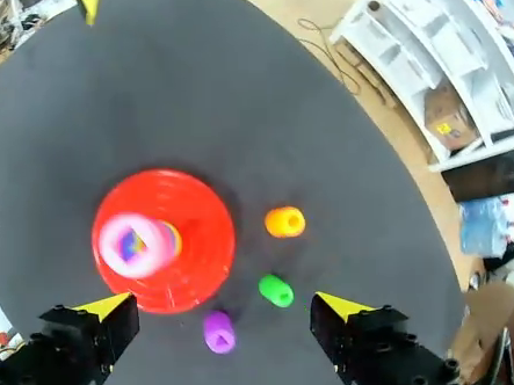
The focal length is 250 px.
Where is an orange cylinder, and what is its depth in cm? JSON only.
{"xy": [286, 222], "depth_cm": 26.0}
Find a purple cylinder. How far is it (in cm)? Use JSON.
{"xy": [218, 326], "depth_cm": 24.8}
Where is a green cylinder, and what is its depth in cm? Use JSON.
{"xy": [273, 288], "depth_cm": 26.6}
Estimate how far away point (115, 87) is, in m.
0.29
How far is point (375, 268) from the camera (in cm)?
33.4
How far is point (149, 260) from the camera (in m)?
0.13
